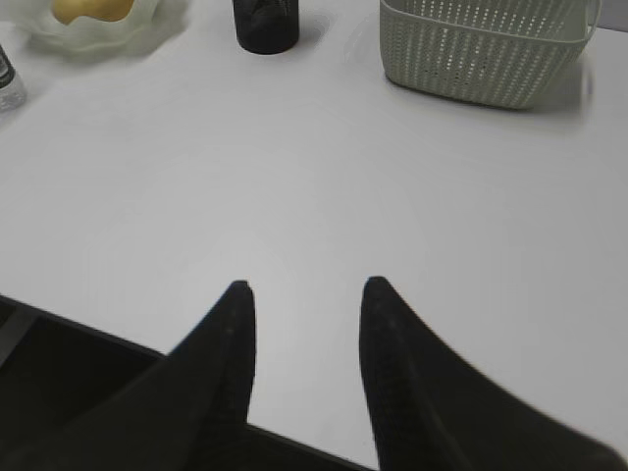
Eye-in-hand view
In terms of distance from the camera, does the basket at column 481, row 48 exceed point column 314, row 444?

Yes

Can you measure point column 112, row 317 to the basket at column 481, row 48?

The 3D distance between point column 112, row 317 and the basket at column 481, row 48 comes to 39.7 cm.

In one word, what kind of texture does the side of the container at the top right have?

Woven

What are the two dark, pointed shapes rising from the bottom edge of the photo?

The gripper's fingers

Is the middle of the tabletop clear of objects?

Yes, the middle of the tabletop is empty.

